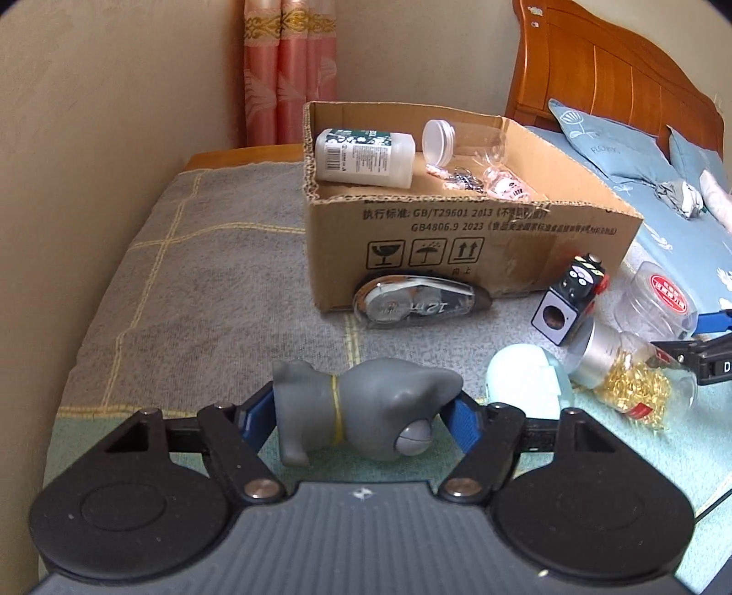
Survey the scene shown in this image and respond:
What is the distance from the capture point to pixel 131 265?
0.739ft

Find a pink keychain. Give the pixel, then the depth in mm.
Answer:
[503, 186], 265 mm

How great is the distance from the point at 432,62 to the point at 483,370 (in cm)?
132.5

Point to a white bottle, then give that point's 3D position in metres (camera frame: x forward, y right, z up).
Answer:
(366,158), at (0.260, 0.004, 0.121)

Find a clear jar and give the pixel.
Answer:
[462, 137]

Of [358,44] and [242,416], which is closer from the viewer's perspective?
[242,416]

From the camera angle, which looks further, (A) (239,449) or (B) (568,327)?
(B) (568,327)

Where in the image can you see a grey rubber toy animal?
(366, 417)

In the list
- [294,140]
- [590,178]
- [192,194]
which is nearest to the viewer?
[590,178]

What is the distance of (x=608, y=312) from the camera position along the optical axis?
228 millimetres

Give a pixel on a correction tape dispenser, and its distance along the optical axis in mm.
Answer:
(416, 305), 192 mm

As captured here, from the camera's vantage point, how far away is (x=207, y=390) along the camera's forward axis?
16.4cm

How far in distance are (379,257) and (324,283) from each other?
3.3 cm

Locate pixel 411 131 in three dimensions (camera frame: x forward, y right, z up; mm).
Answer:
(360, 59, 206)

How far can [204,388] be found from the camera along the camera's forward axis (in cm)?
16.4

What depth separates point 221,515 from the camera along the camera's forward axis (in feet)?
0.165

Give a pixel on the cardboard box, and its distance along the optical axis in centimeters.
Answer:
(457, 238), 17.9 centimeters

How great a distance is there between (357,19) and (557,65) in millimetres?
771

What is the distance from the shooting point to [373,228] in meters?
0.165

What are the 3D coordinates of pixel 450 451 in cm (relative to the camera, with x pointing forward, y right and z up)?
(15.2, 4.3, -7.0)

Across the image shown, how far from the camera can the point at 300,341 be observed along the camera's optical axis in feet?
0.625

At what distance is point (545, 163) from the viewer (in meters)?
0.304

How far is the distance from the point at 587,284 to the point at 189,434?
0.702 feet
